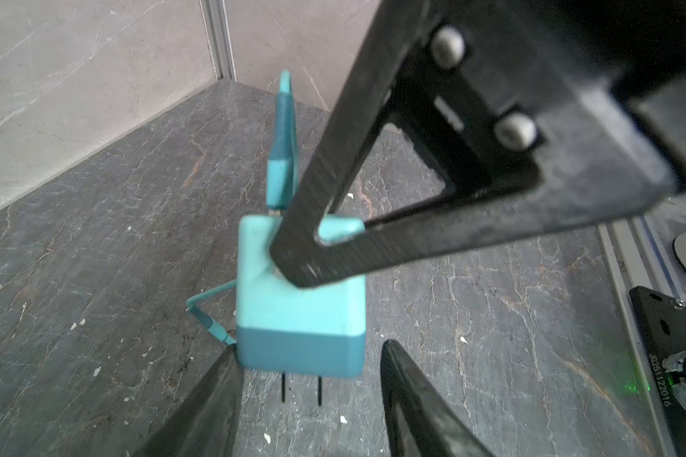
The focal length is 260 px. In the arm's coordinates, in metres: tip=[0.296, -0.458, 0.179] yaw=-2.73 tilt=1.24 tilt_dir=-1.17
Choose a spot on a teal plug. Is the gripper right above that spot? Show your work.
Teal plug: pixel (300, 298)
Spot straight below the gripper: (311, 362)
Offset right in the picture ≈ -0.004 m
Offset up in the picture ≈ 0.008 m
Picture right, in the arm's axes = (cos(yaw), sin(yaw)) = (cos(-2.73), sin(-2.73)) = (-0.916, -0.400)
Picture up, in the arm's axes = (-sin(yaw), cos(yaw)) = (0.400, -0.916)
Move = offset right × picture right + offset up × picture up = -0.004 × (-0.916, -0.400) + 0.008 × (0.400, -0.916) = (0.007, -0.006) m
New position = tip + move = (0.296, -0.458) + (0.007, -0.006) = (0.303, -0.464) m
Length of the move = √(0.007² + (-0.006)²) = 0.009 m
Lined up (within 0.02 m)? 0.009 < 0.02, so yes
